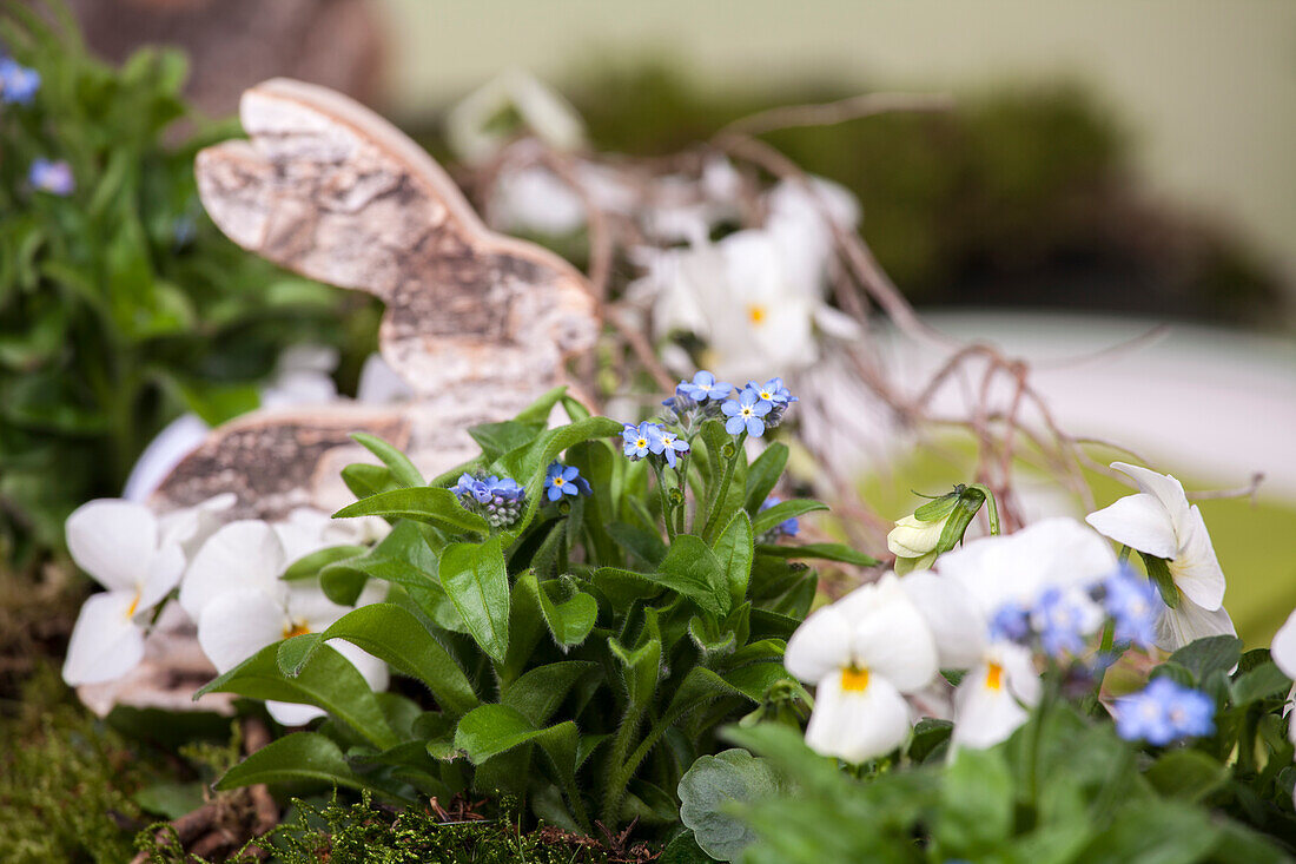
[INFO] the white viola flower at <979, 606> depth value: 21.7 centimetres.
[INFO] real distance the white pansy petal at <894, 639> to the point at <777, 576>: 6.3 centimetres.
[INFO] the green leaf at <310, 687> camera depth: 27.1 centimetres.
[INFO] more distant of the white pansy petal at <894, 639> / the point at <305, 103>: The point at <305, 103>.
